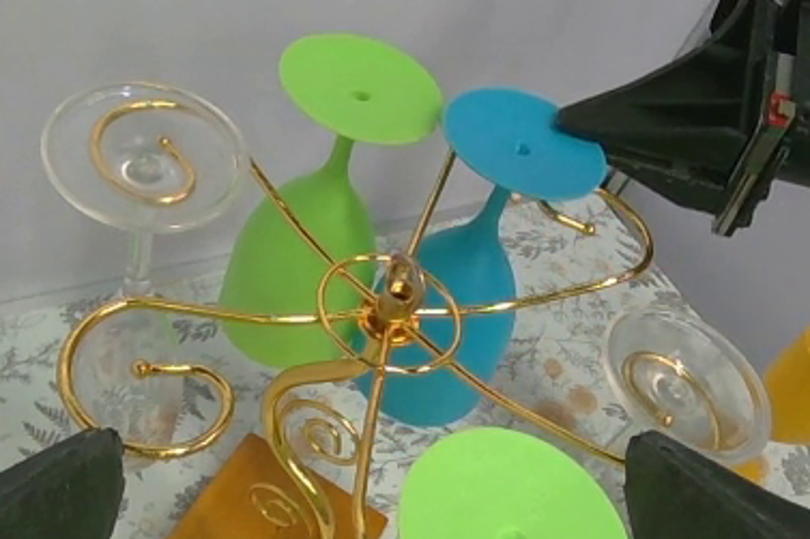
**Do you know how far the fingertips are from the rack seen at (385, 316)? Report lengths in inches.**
About 6.3 in from the rack seen at (385, 316).

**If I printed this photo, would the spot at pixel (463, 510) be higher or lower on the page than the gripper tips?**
In the photo, the spot at pixel (463, 510) appears lower than the gripper tips.

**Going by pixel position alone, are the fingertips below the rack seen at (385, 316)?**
Yes.

